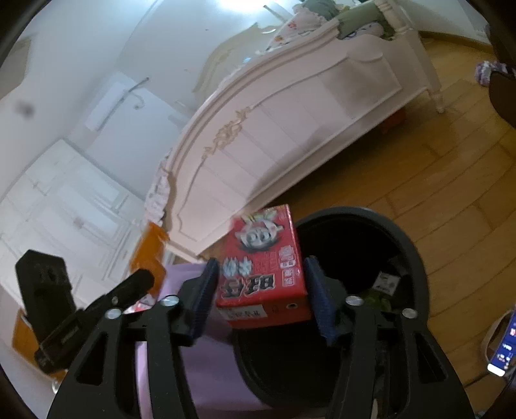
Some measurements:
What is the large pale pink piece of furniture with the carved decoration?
A bed
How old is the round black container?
I can't tell the container's age from the photo.
Could you tell me the width of the red carton near <263, 267>?
~0.048 m.
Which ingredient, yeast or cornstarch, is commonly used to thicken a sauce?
Cornstarch
Tell me the distance from the viewpoint to the red carton near <263, 267>.
~0.114 m.
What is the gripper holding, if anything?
The gripper is holding a red box with pictures and writing on it.
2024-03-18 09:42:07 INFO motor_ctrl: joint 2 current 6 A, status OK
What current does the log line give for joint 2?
6 A
